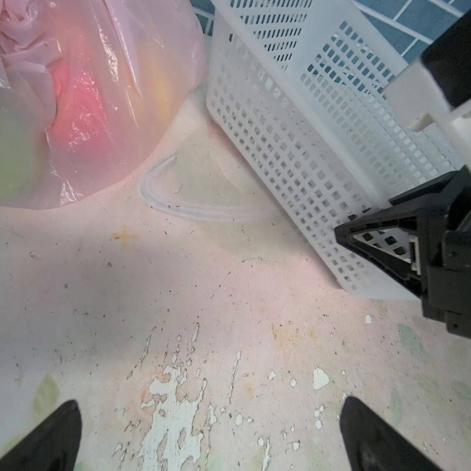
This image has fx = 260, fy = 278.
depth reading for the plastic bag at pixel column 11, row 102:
174 mm.
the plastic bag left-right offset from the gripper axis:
132 mm left.
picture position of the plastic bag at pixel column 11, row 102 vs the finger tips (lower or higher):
Higher.
